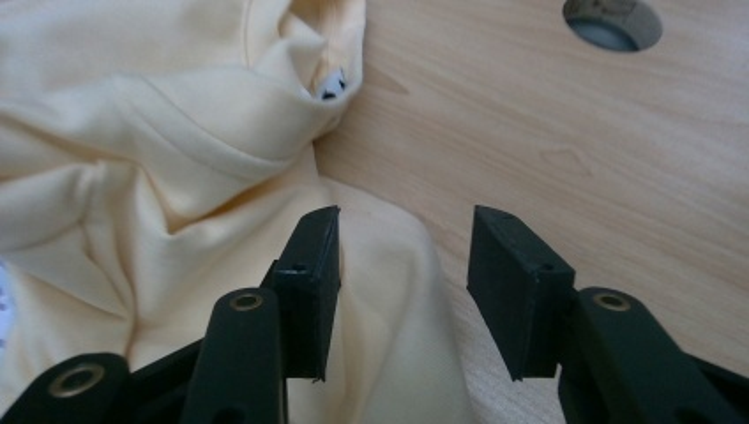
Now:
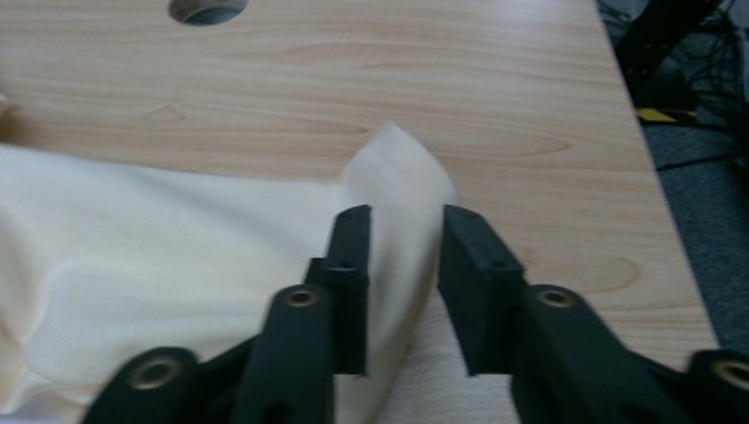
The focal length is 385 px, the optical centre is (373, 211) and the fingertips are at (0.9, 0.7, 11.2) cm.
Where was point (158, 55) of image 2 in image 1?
[554, 74]
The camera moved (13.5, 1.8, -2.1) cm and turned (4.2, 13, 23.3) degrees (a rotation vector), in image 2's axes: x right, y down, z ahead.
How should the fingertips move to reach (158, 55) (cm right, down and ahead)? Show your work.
In image 1: (554, 74)
Lens distortion: small
With the camera's turn undone = (554, 74) rotated by (-4.2, -13, -23.3) degrees = (399, 73)
Shift in x = 399 - 158 = 241 px
Pixels from centre = 399 - 373 = 26 px
Depth = (focal length · move right - pixels from centre · move ahead) / shift = (385 · 13.5 - 26 · (-2.1)) / 241 = (5197.5 - (-54.6)) / 241 = 5252.1 / 241 = 21.8 cm
Right of the camera = (x - centre x) · depth / focal length = (158 - 373) · 21.8 / 385 = -12.2 cm
Down from the camera = (y - centre y) · depth / focal length = (55 - 211) · 21.8 / 385 = -8.8 cm
Offset = (right, down, depth) - fingertips = (-12.2, -8.8, 21.8) - (0.9, 0.7, 11.2) = (-13.1, -9.5, 10.6) cm
Between the fingers? no
